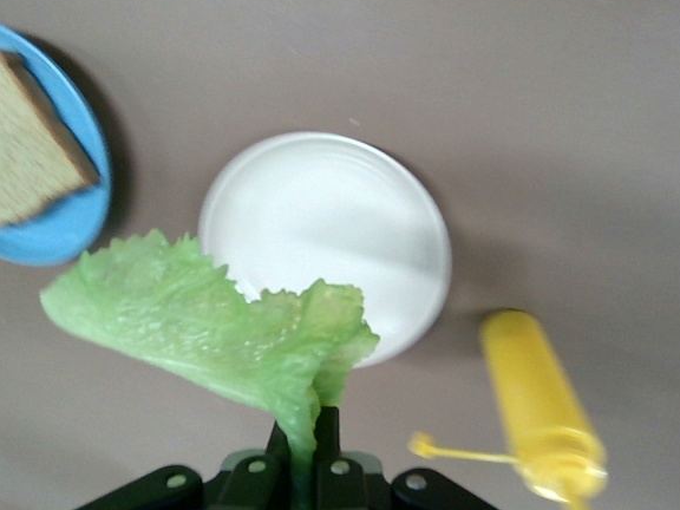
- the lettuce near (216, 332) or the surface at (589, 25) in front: The lettuce near (216, 332).
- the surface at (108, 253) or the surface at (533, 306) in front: The surface at (108, 253).
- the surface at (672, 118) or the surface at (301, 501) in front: The surface at (301, 501).
